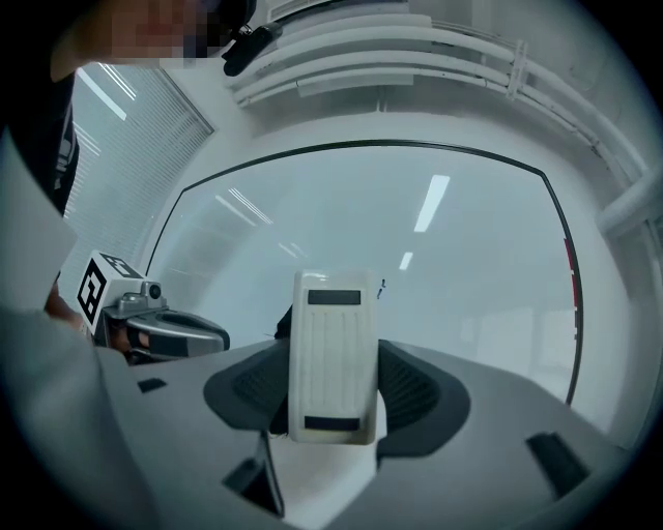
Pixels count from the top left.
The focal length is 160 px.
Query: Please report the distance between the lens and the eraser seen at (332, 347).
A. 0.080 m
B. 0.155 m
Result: A.
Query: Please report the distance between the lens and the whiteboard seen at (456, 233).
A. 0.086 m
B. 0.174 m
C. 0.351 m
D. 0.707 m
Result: B.
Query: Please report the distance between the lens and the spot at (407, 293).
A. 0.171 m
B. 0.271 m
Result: A.
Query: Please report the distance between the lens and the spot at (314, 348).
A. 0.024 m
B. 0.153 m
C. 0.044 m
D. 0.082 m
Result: D.
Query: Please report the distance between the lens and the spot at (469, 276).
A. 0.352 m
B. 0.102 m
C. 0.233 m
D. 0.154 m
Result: D.
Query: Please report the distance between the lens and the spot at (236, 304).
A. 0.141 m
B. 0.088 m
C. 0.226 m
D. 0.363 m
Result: C.
